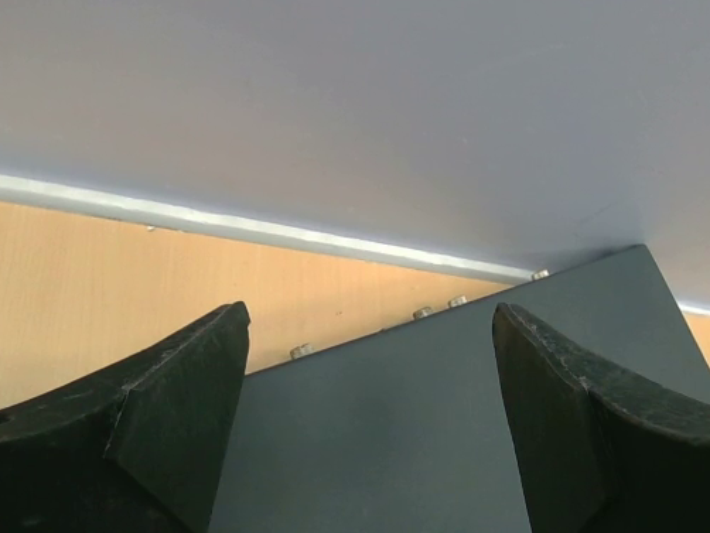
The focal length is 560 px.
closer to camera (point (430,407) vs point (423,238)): Point (430,407).
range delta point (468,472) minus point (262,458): 3.1cm.
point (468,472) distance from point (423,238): 13.2cm.
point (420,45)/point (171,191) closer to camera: Point (420,45).
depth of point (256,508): 18.2cm.
